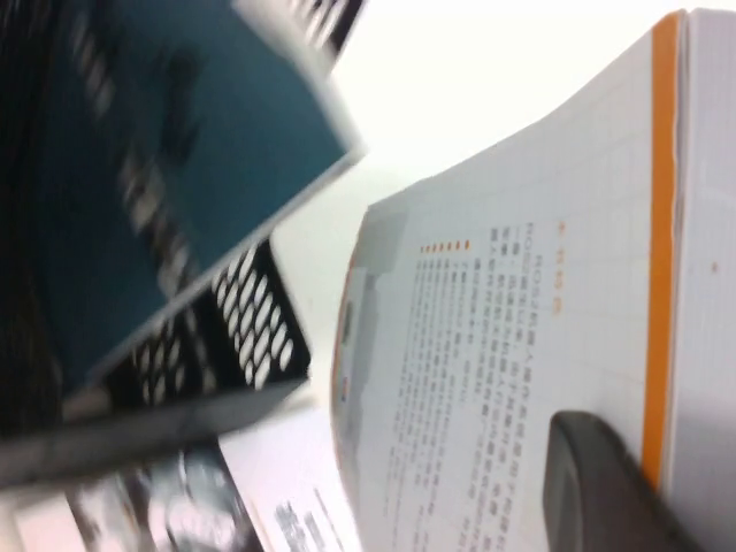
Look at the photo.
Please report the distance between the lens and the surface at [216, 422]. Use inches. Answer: 18.2 inches
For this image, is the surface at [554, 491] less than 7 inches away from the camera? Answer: Yes
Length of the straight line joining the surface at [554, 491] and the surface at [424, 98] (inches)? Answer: 25.2 inches
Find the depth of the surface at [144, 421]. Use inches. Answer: 15.4 inches
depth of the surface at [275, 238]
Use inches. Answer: 26.0 inches
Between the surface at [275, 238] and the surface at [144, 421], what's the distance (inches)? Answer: 11.8 inches
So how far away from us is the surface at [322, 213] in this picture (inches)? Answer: 28.4 inches
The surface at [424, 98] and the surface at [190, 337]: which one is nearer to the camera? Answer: The surface at [190, 337]
